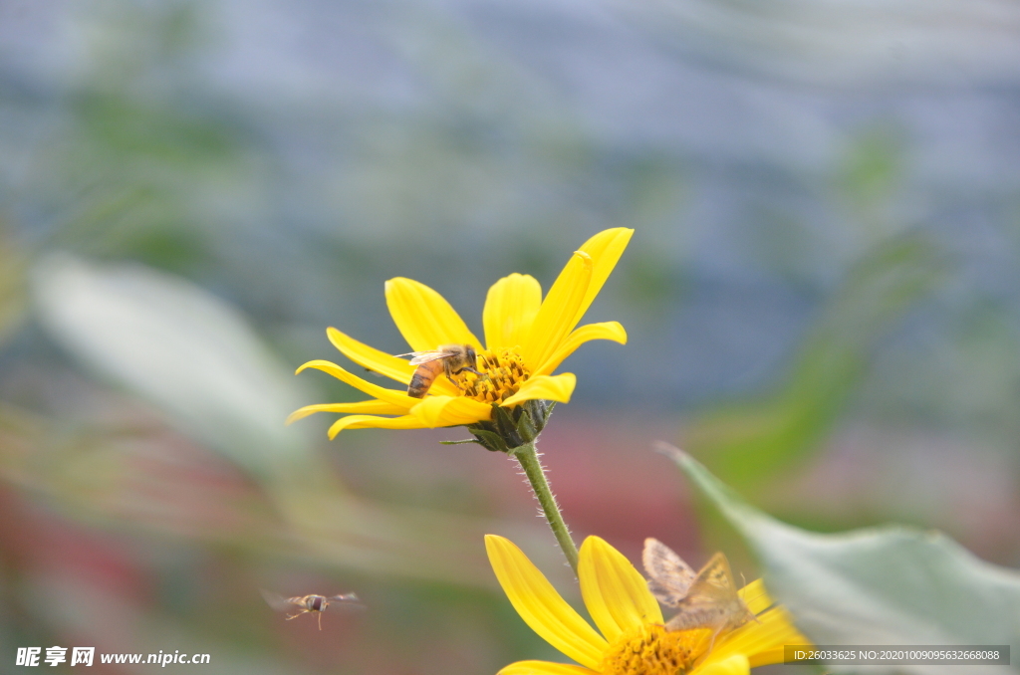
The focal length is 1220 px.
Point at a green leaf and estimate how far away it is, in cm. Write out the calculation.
Position in the image: (176, 355)
Edges: (38, 264), (311, 448)
Span in the image = √((311 − 38)² + (448 − 264)²) = 329 px
Physical span ≈ 8.6 cm
Distance from the camera = focal length × physical span ÷ span in the image = 1220 × 8.6 ÷ 329 = 31.9 cm
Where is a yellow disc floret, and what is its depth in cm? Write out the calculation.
Position in the image: (494, 375)
Edges: (461, 389), (523, 363)
Span in the image = √((523 − 461)² + (389 − 363)²) = 67 px
Physical span ≈ 1.0 cm
Distance from the camera = focal length × physical span ÷ span in the image = 1220 × 1.0 ÷ 67 = 18.2 cm
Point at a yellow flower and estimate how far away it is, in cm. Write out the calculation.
Position in the image: (502, 355)
Edges: (288, 420), (631, 234)
Span in the image = √((631 − 288)² + (420 − 234)²) = 390 px
Physical span ≈ 5.7 cm
Distance from the camera = focal length × physical span ÷ span in the image = 1220 × 5.7 ÷ 390 = 17.8 cm
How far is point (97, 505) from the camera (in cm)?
34.6
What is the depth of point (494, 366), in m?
0.190
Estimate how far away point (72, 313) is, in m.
0.319
